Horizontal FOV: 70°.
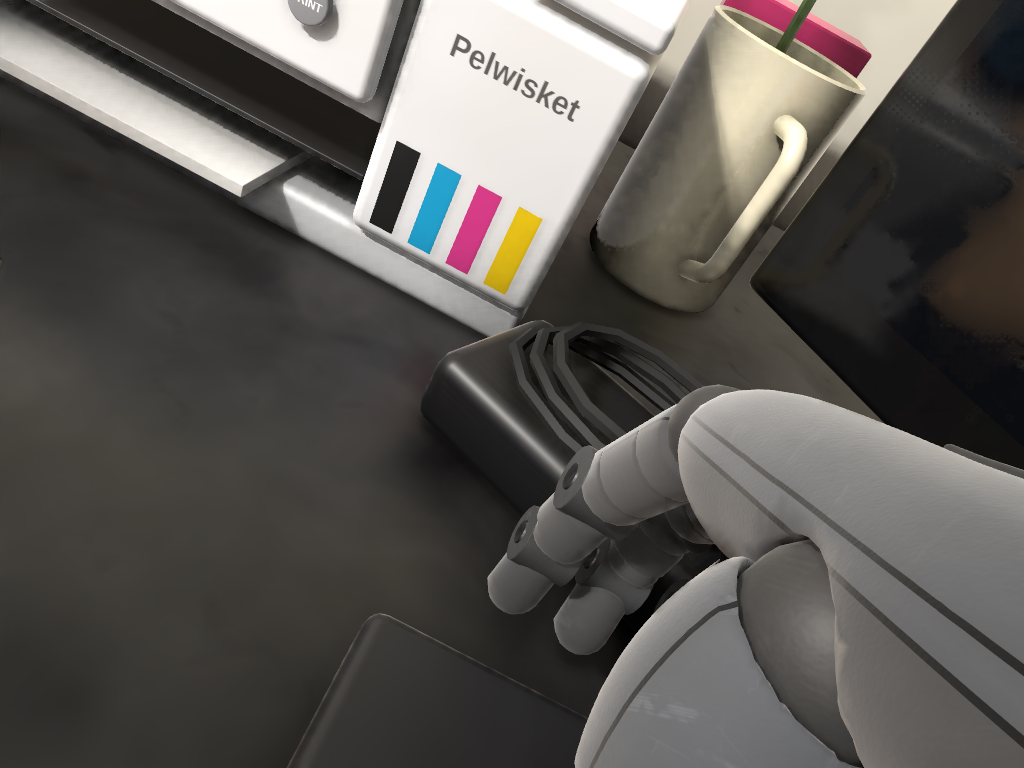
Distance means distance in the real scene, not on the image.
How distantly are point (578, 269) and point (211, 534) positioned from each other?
283mm

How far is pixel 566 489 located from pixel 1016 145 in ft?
0.935

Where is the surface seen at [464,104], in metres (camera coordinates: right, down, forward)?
(-0.019, -0.109, 0.286)

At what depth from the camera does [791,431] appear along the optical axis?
0.101 meters

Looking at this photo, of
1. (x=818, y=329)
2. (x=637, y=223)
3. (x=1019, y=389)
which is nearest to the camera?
(x=1019, y=389)

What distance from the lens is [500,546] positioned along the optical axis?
0.260 m

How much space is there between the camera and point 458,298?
0.340 m

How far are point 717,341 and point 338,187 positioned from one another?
24.0 centimetres

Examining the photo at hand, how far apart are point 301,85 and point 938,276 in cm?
32.1

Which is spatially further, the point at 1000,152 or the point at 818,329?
the point at 818,329

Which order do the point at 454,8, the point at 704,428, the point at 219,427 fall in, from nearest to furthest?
the point at 704,428 < the point at 219,427 < the point at 454,8

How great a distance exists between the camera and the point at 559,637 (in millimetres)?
198

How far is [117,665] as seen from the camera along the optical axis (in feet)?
0.596

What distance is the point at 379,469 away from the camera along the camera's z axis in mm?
263

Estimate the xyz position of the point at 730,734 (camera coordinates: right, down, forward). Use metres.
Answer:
(0.023, 0.037, 0.077)

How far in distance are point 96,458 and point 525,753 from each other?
0.496 ft

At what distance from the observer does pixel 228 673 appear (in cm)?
19.1

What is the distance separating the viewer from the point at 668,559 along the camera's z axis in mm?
189

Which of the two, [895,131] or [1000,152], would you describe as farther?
[895,131]

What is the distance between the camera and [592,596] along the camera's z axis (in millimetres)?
196

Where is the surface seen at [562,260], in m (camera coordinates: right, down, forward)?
(0.031, -0.075, 0.442)

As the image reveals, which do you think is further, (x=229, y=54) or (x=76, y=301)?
(x=229, y=54)

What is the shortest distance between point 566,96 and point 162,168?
196 mm
